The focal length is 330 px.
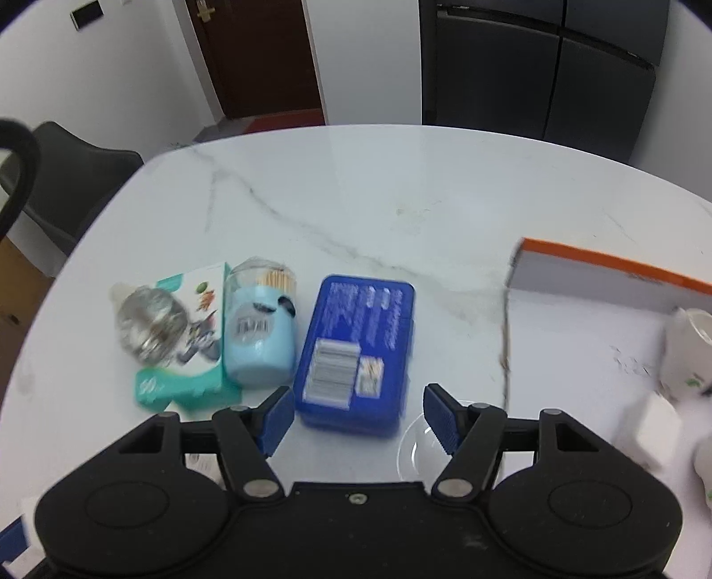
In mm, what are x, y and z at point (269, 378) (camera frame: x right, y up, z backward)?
(-52, -39, -188)

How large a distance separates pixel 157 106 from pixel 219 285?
2.006 m

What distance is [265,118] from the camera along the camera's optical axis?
190.8 cm

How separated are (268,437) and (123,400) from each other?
19.5 centimetres

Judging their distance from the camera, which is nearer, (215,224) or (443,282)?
(443,282)

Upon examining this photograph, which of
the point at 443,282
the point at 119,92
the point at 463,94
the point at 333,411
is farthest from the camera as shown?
the point at 119,92

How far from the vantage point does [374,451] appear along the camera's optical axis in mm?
178

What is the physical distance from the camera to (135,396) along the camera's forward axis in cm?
17.6

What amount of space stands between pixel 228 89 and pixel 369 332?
7.776ft

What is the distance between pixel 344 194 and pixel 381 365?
0.187 m

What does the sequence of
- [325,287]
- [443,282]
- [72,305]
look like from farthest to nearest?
[72,305] > [443,282] > [325,287]

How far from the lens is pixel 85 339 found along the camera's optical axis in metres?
0.245

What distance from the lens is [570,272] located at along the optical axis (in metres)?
0.192

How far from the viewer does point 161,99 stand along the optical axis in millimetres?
1422

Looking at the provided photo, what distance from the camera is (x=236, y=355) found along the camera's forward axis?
6.92 inches

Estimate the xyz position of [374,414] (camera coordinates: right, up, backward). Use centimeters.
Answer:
(0.8, -5.1, -16.0)

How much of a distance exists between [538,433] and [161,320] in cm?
19.8

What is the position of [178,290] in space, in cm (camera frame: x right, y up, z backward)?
(-13.0, 1.6, -21.6)

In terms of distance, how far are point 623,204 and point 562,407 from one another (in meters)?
0.260

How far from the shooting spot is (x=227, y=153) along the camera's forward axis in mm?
376

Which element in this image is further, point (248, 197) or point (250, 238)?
point (248, 197)

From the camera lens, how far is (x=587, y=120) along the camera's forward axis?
32.32 inches

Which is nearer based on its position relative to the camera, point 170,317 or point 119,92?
point 170,317
